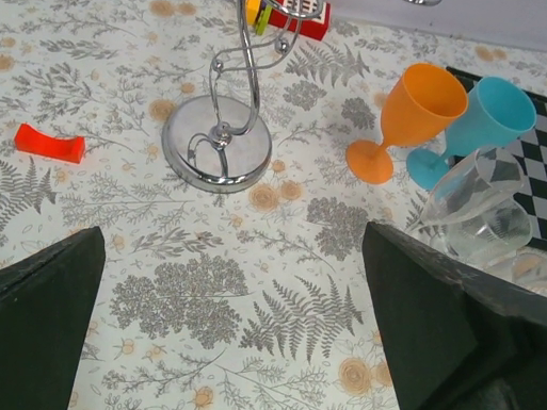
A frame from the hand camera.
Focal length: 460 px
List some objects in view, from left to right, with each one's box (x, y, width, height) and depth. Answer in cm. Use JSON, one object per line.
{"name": "red plastic piece", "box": [15, 124, 70, 40], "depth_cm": 54.1}
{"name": "orange plastic cup", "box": [345, 63, 123, 121], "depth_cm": 57.5}
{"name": "teal plastic cup", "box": [406, 77, 130, 113], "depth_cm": 58.8}

